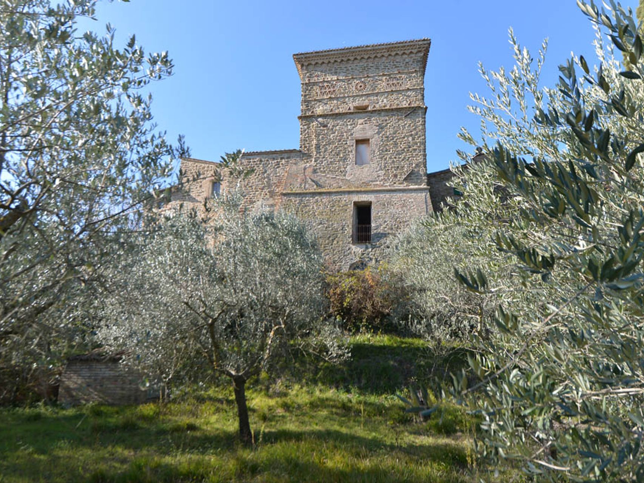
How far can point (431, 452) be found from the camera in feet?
20.4

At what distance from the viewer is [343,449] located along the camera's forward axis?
6.29 meters

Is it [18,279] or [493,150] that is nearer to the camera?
[493,150]

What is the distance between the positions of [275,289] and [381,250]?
997cm

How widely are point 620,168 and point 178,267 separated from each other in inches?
242

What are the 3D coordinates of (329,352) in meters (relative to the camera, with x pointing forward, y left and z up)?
(9.43, -0.18, -2.64)

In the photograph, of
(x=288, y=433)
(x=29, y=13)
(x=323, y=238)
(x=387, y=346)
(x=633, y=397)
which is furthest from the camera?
(x=323, y=238)

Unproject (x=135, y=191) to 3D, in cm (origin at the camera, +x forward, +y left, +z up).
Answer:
(350, 162, 44)

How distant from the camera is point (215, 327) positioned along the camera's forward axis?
7026 mm

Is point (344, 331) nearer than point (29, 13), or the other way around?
point (29, 13)

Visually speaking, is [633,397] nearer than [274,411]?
Yes

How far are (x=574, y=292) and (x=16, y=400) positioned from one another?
11337 millimetres

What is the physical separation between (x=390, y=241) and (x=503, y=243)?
565 inches

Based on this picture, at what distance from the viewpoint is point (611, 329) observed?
5.41 ft

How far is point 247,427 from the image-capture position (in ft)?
22.6

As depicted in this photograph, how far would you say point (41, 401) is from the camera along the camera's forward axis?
9176mm

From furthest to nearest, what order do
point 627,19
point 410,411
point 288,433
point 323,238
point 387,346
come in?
1. point 323,238
2. point 387,346
3. point 288,433
4. point 627,19
5. point 410,411

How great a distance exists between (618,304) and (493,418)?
2.68 ft

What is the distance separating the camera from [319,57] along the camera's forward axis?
18.9 m

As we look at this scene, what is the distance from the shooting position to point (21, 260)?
135 inches

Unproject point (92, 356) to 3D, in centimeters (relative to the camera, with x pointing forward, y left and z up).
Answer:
(914, 521, -262)

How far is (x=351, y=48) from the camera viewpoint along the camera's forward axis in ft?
60.5

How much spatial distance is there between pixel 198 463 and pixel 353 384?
4.75 metres
